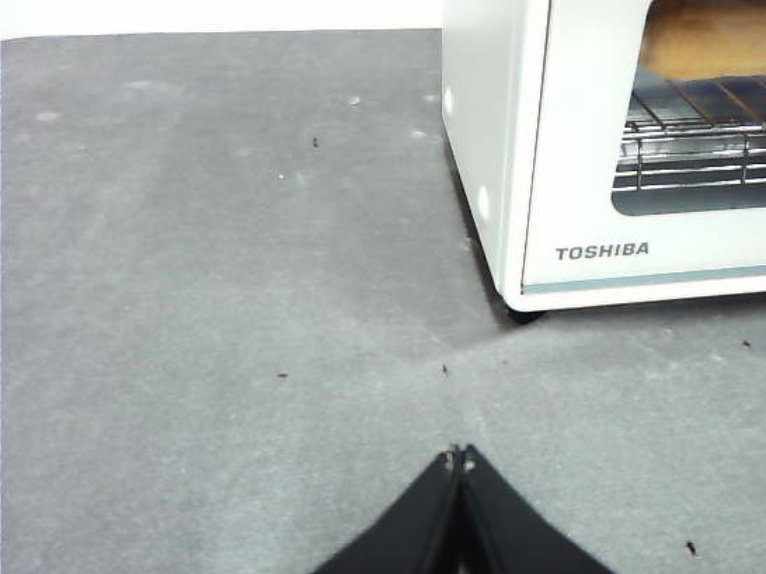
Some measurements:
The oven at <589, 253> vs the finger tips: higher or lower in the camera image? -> Higher
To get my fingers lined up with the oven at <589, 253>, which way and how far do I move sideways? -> Right by 5.5 cm
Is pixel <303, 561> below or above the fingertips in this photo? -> Below
